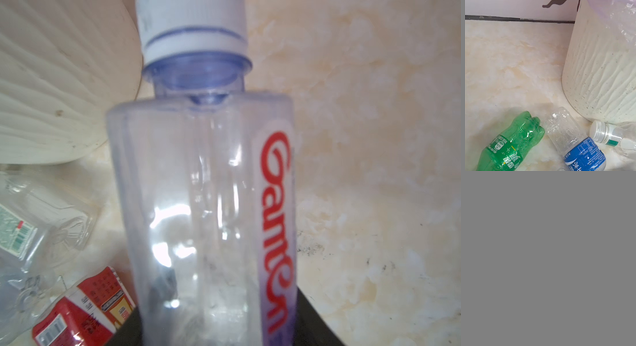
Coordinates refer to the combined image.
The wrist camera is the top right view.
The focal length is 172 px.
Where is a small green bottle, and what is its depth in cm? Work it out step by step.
Position in the image: (505, 153)
Edges: (488, 144), (515, 168)
Size in pixels = √((515 - 488)² + (168 - 144)²) = 36 px
True size ≈ 5.8 cm
Depth = focal length · true size / size in pixels = 172 · 5.8 / 36 = 27.7 cm
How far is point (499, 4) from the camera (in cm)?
52.3
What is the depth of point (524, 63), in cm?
45.0
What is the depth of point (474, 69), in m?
0.419
